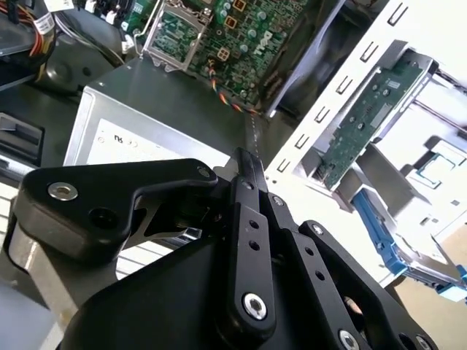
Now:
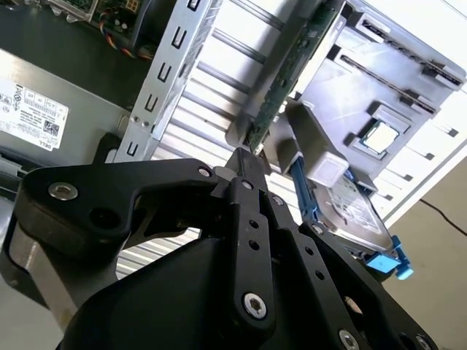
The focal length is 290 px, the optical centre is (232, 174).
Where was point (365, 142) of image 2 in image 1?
[421, 173]
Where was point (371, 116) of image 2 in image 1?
[429, 149]
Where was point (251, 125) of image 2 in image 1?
[321, 160]
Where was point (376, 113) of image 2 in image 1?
[435, 147]
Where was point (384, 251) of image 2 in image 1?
[456, 283]
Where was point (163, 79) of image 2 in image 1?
[299, 146]
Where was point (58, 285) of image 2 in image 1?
on the gripper
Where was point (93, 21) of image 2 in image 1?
[188, 69]
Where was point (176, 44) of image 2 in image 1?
[318, 120]
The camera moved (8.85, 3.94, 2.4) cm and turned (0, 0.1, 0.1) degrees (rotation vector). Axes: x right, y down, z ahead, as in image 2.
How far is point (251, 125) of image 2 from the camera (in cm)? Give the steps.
Same point in image 1: (321, 160)
Lens distortion: small
With the camera's turn undone = (321, 160) rotated by (0, -0.1, -0.1) degrees = (320, 160)
Parallax in x = 320 − 251 = 69 px
Pixels from centre = 320 − 232 = 88 px
Depth = (focal length × move right − pixels from centre × move ahead) ÷ parallax = (290 × 8.85 − 88 × 2.4) ÷ 69 = (2566.5 − 211.2) ÷ 69 = 2355.3 ÷ 69 = 34.1 cm
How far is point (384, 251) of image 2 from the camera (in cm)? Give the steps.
Same point in image 1: (456, 283)
Lens distortion: small
With the camera's turn undone = (456, 283) rotated by (0, -0.1, -0.1) degrees = (455, 282)
Parallax in x = 455 − 384 = 71 px
Pixels from centre = 455 − 232 = 223 px
Depth = (focal length × move right − pixels from centre × move ahead) ÷ parallax = (290 × 8.85 − 223 × 2.4) ÷ 71 = (2566.5 − 535.2) ÷ 71 = 2031.3 ÷ 71 = 28.6 cm
